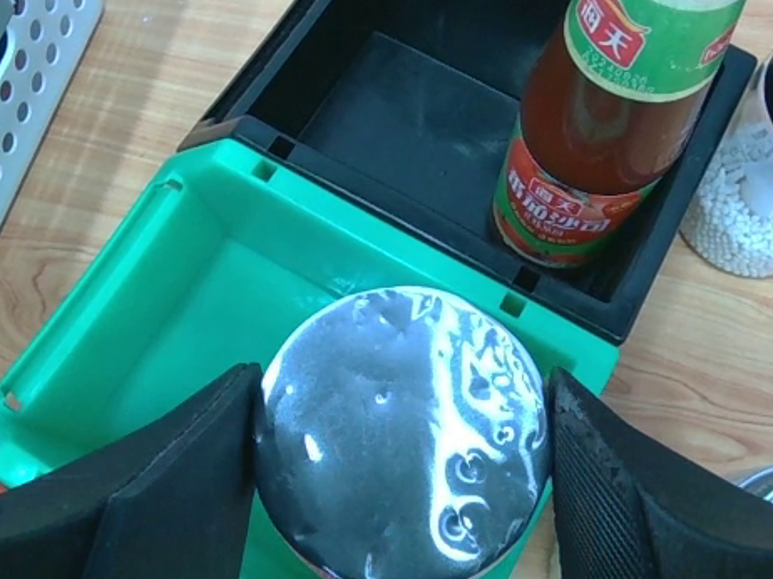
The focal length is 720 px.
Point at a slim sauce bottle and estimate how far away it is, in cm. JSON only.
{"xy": [631, 57], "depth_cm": 17.3}
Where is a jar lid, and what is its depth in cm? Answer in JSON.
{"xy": [399, 439], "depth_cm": 13.0}
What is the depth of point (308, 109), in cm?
31.5
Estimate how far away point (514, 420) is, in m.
0.132
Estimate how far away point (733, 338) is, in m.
0.300
